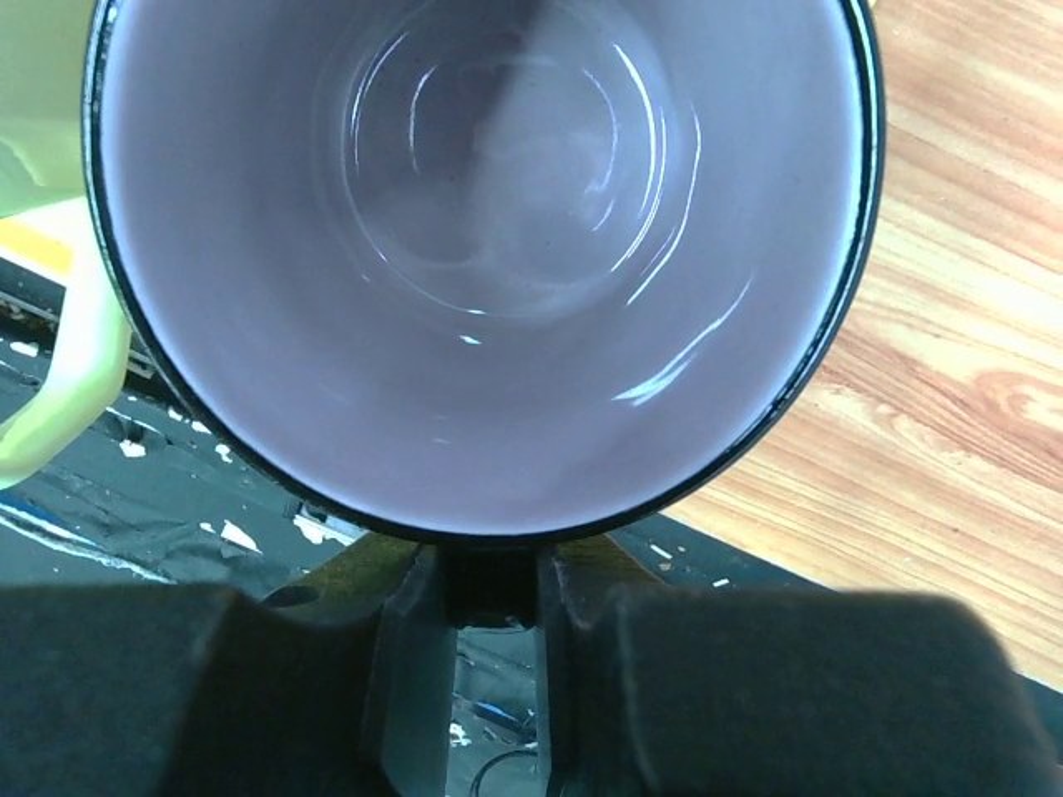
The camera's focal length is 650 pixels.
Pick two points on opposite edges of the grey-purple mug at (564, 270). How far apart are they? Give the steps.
Actual size ≈ 9.0 cm
Endpoints: (110, 270), (861, 270)
Apparent size = 861 − 110 = 751 px
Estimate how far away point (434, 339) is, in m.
0.123
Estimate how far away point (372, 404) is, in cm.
10.2
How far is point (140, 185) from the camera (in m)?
0.078
